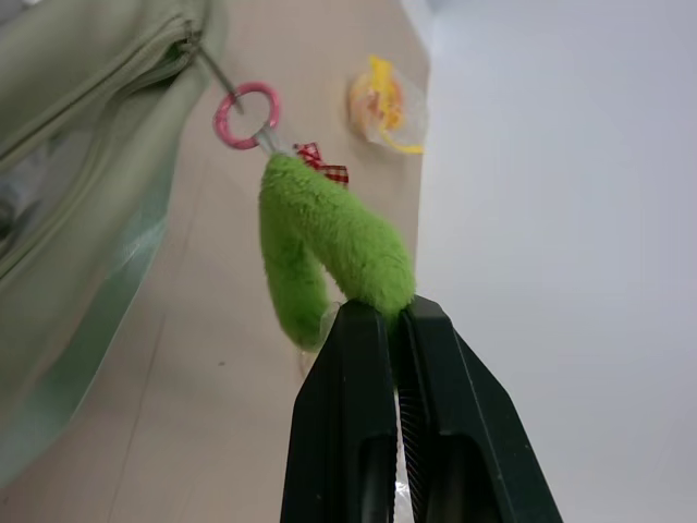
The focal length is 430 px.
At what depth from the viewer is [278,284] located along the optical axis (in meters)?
0.12

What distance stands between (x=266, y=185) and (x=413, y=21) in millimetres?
857

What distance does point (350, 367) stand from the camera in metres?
0.07

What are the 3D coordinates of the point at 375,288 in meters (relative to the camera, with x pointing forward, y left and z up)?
(0.084, -0.006, -0.005)

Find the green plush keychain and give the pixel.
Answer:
(326,245)

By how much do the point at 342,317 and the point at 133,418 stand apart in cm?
25.7

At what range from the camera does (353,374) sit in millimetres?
66

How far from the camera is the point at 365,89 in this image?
1.734 feet

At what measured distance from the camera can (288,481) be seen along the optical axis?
58 millimetres

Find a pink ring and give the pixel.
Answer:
[247, 114]

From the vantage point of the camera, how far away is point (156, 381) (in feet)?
0.96

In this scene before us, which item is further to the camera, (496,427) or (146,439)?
(146,439)

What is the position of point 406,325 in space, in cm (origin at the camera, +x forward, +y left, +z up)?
(7.7, -1.1, -1.1)

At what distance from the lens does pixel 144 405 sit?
0.28m

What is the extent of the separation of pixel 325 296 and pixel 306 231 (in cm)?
2.7

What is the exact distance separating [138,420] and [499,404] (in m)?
0.28

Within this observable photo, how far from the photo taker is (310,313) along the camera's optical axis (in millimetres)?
120
